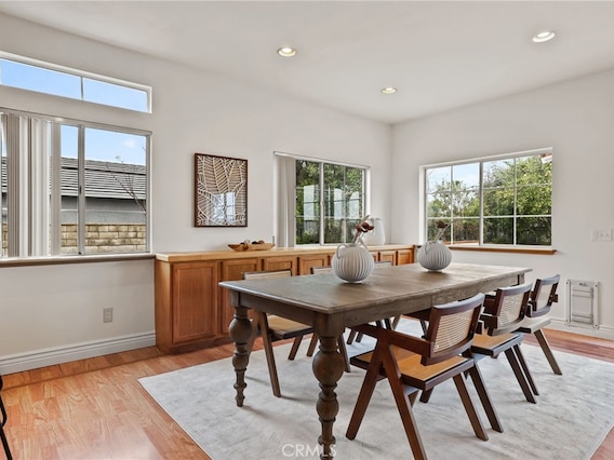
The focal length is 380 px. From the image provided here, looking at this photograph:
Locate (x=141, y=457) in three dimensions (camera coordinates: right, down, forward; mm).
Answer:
(-803, 1102, 1848)

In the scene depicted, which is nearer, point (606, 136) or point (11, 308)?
point (11, 308)

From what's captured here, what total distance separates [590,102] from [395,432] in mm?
3931

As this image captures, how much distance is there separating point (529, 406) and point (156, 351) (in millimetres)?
2933

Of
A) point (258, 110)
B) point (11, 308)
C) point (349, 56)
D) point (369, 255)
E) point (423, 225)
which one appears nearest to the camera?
point (369, 255)

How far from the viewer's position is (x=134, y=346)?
11.4 feet

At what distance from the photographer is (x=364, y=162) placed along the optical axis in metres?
5.51

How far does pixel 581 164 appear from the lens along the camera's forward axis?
13.1 ft

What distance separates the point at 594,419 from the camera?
2.16 meters

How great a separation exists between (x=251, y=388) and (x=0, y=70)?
9.87 feet

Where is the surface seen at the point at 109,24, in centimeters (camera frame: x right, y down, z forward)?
(-153, -160, 296)

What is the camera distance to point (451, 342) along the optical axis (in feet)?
5.88

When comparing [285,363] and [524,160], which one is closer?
[285,363]

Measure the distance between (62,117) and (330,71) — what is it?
2.44m

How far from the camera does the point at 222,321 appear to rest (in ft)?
11.8

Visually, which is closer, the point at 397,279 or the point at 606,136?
the point at 397,279

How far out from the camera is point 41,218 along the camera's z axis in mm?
3056

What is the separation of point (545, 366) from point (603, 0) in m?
2.69

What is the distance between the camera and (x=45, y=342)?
3048 mm

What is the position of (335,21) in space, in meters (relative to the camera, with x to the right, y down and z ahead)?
(0.22, -1.59, 2.88)

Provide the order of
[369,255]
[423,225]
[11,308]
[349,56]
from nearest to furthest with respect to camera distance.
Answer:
[369,255]
[11,308]
[349,56]
[423,225]

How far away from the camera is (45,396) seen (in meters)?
2.49

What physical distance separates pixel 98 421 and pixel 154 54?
119 inches
